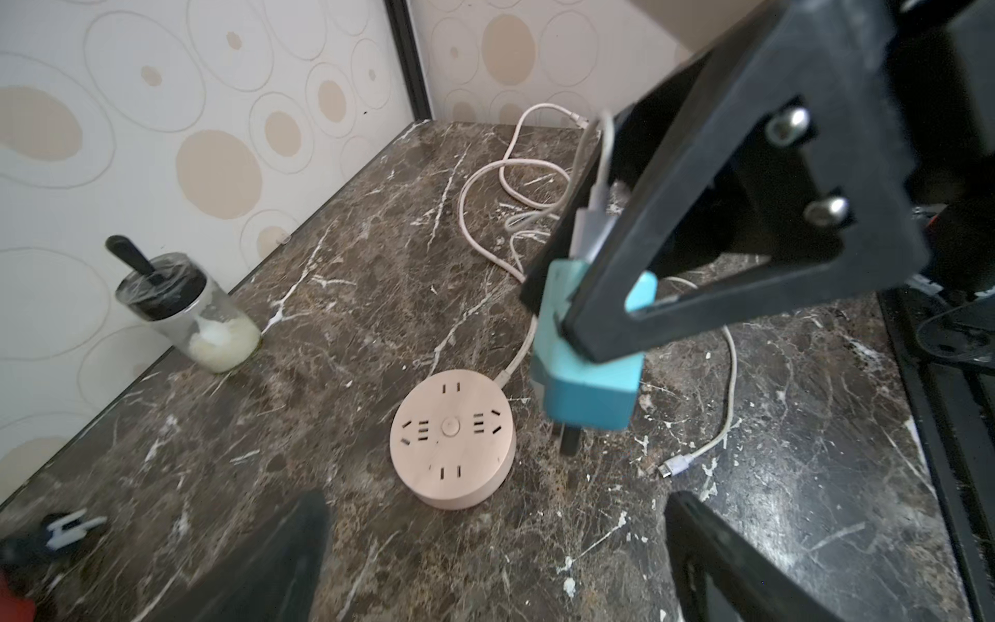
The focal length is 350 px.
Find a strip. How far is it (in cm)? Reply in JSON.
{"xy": [452, 439], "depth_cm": 27.5}
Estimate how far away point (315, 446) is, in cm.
31.8
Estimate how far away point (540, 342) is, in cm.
11.0
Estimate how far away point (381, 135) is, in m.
0.705
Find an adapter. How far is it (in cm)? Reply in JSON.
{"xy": [588, 385], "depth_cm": 9.7}
